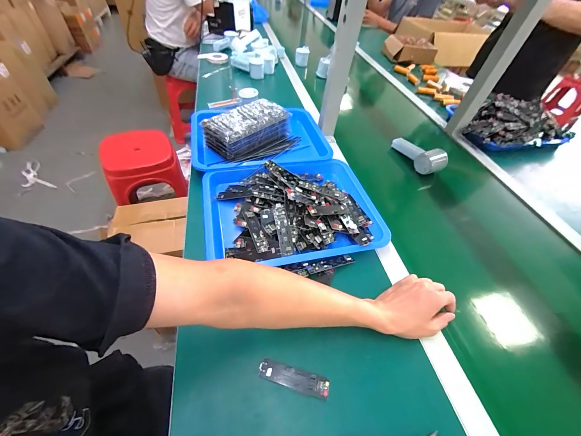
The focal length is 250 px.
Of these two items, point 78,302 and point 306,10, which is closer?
point 78,302

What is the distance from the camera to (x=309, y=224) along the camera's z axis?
1.434 feet

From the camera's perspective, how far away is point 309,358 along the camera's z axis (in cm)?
34.9

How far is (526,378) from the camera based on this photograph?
49.3cm

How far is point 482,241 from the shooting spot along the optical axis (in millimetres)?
909

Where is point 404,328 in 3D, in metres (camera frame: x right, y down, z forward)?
(0.160, 0.155, 0.353)

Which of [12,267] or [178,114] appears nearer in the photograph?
[12,267]

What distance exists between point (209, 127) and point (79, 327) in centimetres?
48.1

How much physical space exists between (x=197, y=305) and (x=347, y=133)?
127.3cm

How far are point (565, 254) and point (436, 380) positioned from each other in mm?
756

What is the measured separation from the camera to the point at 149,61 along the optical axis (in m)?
1.501

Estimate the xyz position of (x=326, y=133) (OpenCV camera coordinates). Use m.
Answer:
(0.106, -0.246, 0.728)

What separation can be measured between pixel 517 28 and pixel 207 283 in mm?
919

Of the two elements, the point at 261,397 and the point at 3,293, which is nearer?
the point at 3,293

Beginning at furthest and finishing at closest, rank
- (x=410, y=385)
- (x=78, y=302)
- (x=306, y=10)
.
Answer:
(x=306, y=10) → (x=410, y=385) → (x=78, y=302)

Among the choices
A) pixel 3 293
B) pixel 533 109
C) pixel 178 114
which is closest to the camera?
pixel 3 293

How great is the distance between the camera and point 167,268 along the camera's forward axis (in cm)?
23.4

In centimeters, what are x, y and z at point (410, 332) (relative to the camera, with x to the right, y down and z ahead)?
(17.0, 16.3, 35.6)

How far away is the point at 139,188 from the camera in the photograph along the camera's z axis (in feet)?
4.962

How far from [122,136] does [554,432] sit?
1554 mm

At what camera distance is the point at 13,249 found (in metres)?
0.166

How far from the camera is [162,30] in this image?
1.434 metres

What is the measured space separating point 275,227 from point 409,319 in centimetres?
24.3
